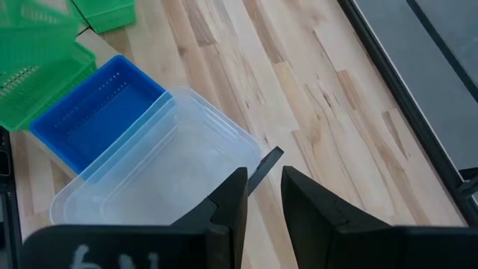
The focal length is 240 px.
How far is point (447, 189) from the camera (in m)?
0.464
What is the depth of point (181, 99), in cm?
30.7
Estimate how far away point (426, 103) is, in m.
1.597
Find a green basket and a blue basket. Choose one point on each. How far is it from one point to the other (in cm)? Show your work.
Green basket: pixel (35, 86), depth ≈ 40.2 cm
Blue basket: pixel (80, 126), depth ≈ 37.1 cm
Gap across the image ≈ 11.8 cm
Depth gap = 40.2 − 37.1 = 3.1 cm
Distance = √(gap across the image² + depth gap²) = √(11.8² + 3.1²) = 12.2 cm
